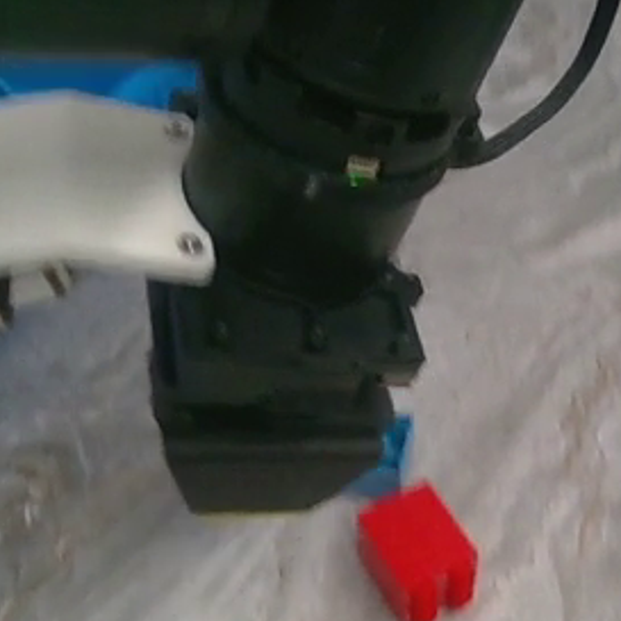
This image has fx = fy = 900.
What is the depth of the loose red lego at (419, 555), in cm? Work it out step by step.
Real size ≈ 5.2 cm
Edges: (381, 494), (453, 610)
Apparent size = √((453 − 381)² + (610 − 494)²) = 137 px
Distance = focal length × real size ÷ apparent size = 900 × 5.2 ÷ 137 = 34.2 cm
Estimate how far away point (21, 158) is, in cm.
20.1
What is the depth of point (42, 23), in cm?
13.0
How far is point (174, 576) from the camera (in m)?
0.352
